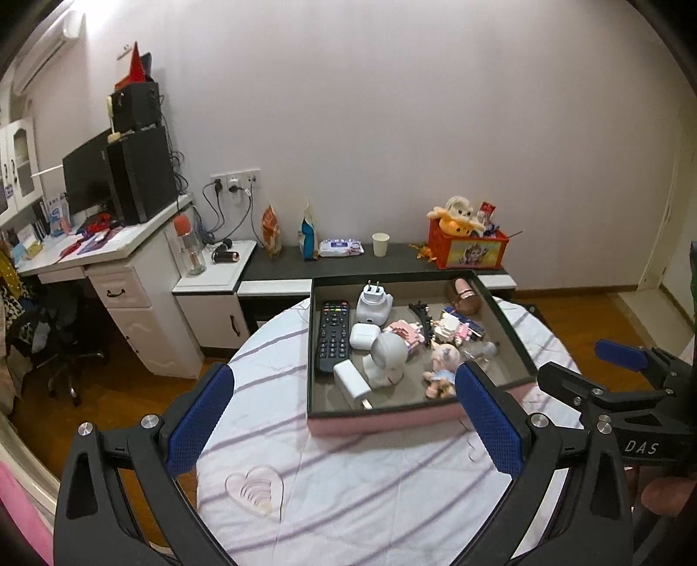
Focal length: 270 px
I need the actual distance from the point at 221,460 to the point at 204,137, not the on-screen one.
122 cm

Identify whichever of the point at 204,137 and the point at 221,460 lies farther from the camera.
the point at 204,137

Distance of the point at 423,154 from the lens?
104 cm

